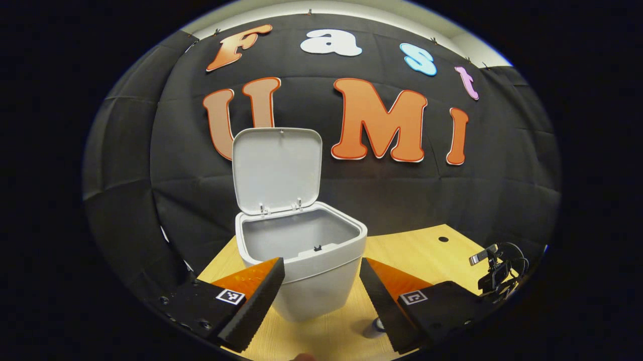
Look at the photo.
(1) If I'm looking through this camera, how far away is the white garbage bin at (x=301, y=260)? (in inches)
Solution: Approximately 8.1 inches.
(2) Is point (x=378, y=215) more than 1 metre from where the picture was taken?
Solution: No
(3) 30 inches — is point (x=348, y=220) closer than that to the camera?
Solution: Yes
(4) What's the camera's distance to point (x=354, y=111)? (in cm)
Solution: The depth is 51.2 centimetres.
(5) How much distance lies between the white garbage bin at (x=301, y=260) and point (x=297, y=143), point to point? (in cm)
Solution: Around 30.7 centimetres.
